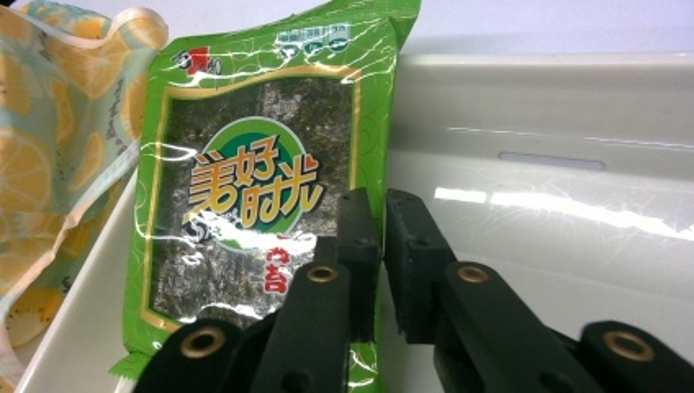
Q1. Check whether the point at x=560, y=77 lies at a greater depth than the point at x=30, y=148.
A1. no

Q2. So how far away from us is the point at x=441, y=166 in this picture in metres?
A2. 0.148 m, roughly.

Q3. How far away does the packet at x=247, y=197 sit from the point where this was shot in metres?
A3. It's 0.131 m away.

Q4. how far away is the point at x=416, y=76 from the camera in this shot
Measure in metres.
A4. The point at x=416, y=76 sits about 0.130 m away.

